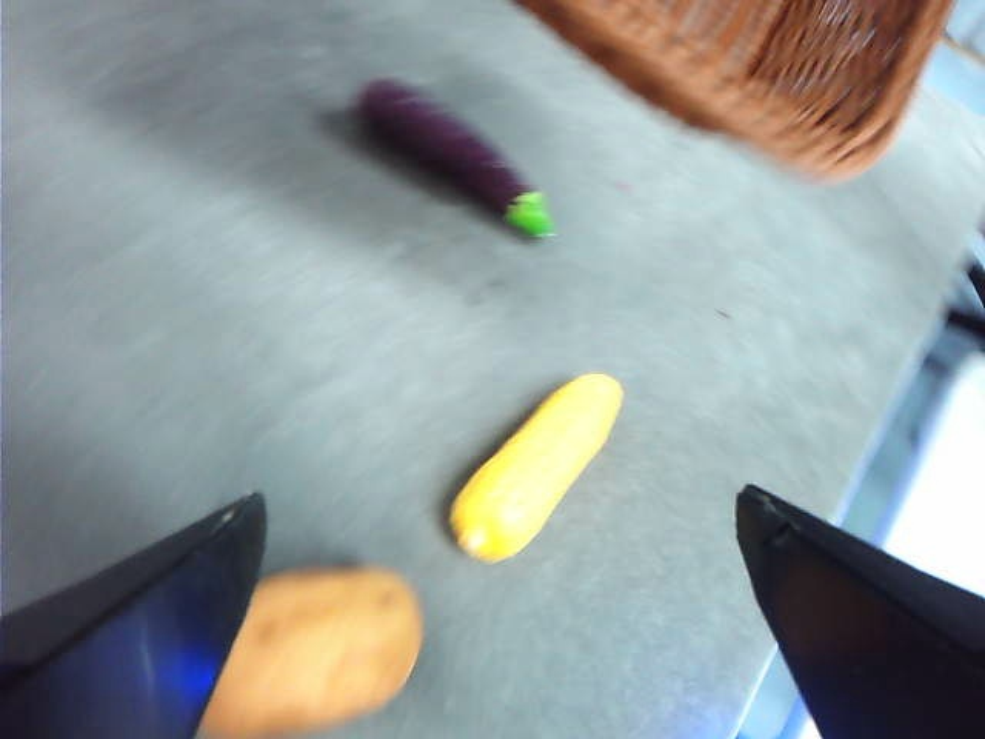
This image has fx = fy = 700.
the eggplant vs the potato at pixel (327, 647) farther: The eggplant
the eggplant major axis length: 6.3 inches
width of the eggplant in scene: 1.4 inches
